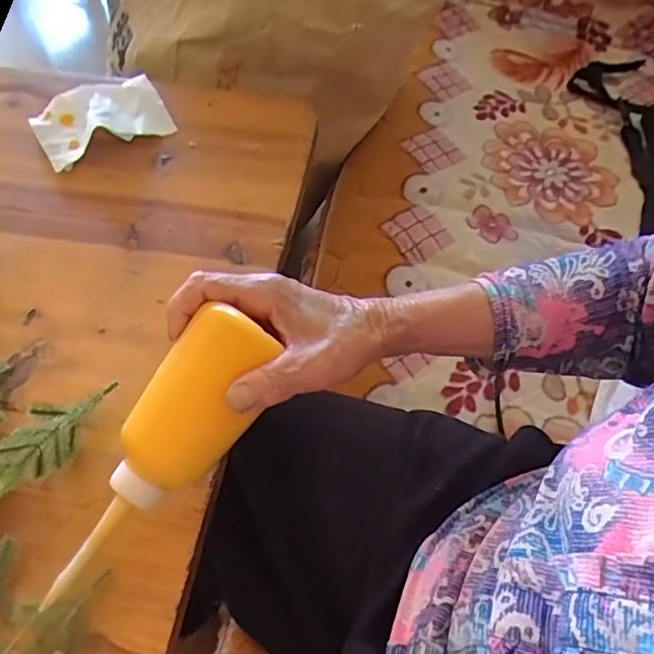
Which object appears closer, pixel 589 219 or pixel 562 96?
pixel 589 219

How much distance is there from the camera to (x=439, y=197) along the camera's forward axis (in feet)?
2.341

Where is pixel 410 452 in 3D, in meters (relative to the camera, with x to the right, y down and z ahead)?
(0.066, 0.100, 0.453)

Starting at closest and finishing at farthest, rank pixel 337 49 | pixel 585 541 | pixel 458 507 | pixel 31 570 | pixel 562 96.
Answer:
pixel 585 541
pixel 31 570
pixel 458 507
pixel 337 49
pixel 562 96

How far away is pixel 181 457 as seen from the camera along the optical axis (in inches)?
11.90

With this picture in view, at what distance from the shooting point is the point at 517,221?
2.341 feet

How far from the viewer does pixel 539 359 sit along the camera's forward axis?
382 millimetres

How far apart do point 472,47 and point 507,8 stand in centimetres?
13.9

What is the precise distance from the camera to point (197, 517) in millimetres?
349

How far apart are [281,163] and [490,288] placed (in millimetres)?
227

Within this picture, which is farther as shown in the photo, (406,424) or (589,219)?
(589,219)

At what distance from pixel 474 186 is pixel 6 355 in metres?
0.564

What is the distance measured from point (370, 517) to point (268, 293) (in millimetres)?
207

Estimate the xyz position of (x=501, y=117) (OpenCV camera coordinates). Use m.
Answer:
(0.246, -0.295, 0.801)

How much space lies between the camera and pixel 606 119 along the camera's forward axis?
0.812 metres

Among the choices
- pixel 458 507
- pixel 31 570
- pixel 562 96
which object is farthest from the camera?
pixel 562 96

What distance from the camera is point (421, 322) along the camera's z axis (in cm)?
34.7

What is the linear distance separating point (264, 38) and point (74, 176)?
24.3 centimetres

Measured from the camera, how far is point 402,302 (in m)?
0.353

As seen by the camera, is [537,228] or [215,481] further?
[537,228]

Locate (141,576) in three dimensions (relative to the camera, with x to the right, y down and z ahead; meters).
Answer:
(-0.109, 0.146, 0.334)

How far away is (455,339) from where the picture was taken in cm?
35.9

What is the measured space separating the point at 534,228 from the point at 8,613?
654mm
